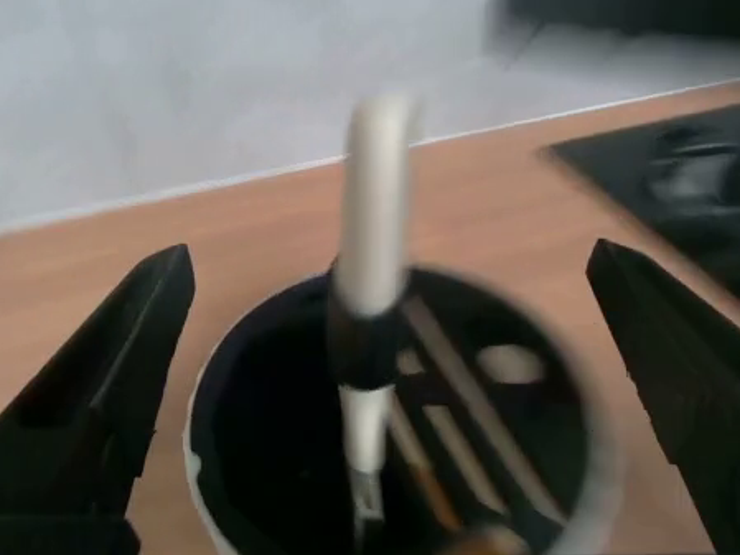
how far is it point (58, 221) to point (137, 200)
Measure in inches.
3.7

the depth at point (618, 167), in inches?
27.3

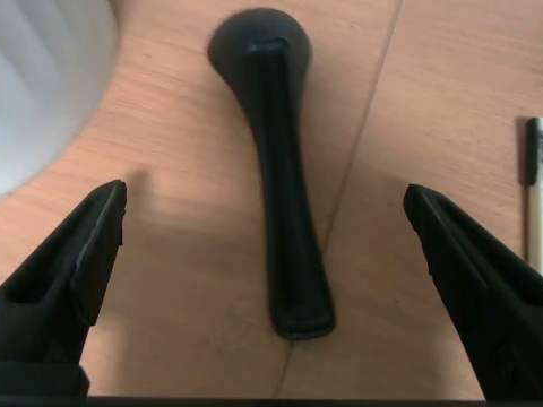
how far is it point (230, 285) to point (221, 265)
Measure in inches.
0.4

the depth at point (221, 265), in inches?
6.1

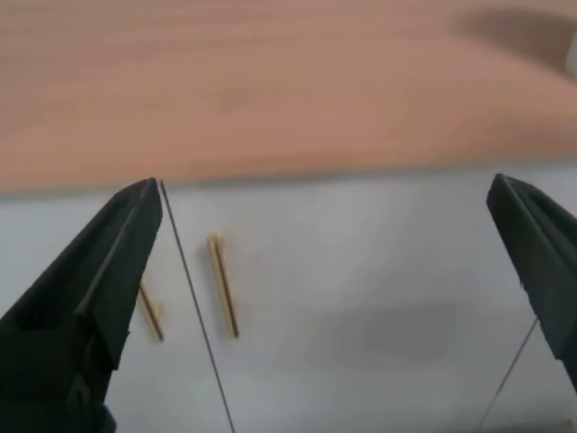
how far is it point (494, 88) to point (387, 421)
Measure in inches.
22.0

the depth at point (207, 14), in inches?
25.0

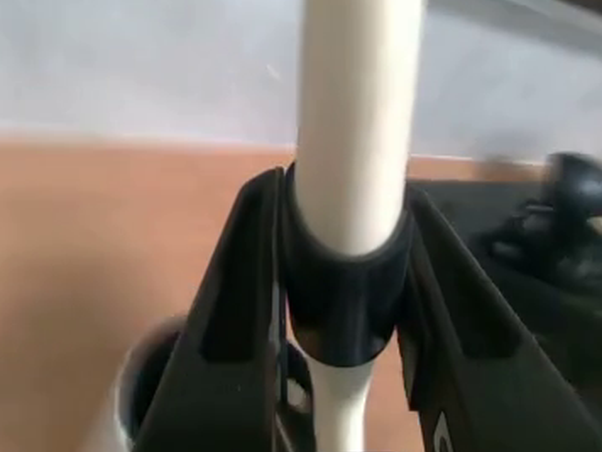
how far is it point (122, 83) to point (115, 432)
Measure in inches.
21.8

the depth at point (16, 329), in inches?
20.6

